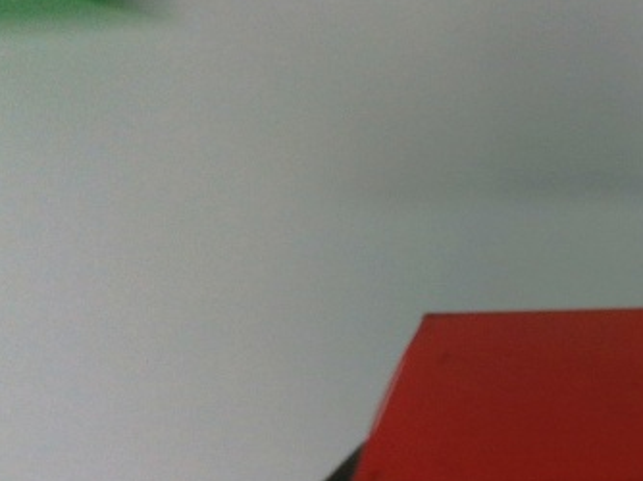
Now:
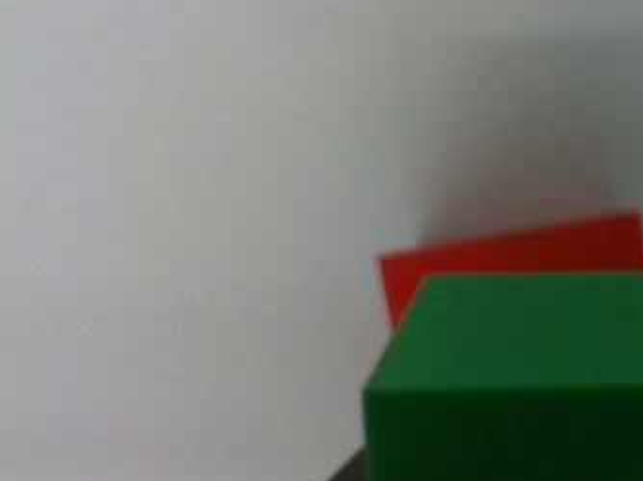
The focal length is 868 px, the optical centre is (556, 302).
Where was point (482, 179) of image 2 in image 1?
out of view
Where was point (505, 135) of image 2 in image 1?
out of view
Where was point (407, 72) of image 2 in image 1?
out of view
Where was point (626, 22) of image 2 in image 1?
out of view
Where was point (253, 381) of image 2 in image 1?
out of view
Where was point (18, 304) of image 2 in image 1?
out of view
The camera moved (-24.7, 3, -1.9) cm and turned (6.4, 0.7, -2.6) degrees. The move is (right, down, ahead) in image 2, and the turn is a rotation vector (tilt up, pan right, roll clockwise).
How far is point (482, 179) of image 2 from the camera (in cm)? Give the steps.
Match in image 1: out of view, so can't triangulate
Estimated depth ≈ 20.3 cm
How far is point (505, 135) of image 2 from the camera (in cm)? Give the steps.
Match in image 1: out of view, so can't triangulate
Estimated depth ≈ 20.4 cm
